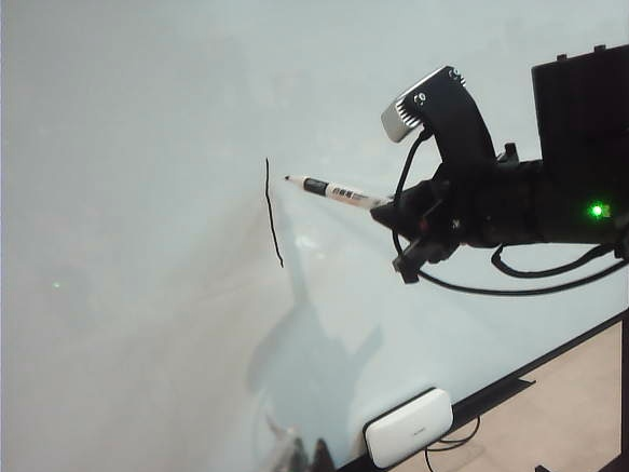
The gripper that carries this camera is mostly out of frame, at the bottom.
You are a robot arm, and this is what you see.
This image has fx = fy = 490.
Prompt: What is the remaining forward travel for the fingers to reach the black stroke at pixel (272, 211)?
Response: About 413 mm along the axis.

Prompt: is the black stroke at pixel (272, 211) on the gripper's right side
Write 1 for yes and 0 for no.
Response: 0

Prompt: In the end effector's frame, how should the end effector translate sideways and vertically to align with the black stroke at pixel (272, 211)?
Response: It's 82 mm to the left and 126 mm down.

